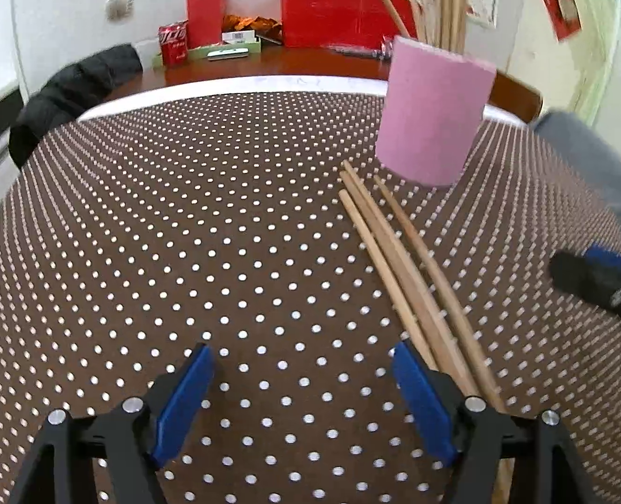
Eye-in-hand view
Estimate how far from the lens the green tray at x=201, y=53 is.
56.7 cm

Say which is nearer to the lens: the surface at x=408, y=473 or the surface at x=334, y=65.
the surface at x=408, y=473

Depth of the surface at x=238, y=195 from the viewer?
19.3 cm

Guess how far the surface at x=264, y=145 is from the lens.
24.0 cm

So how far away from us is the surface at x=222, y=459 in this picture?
8.9 cm

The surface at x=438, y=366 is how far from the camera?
12.2 cm

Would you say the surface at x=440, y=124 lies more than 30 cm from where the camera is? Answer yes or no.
no

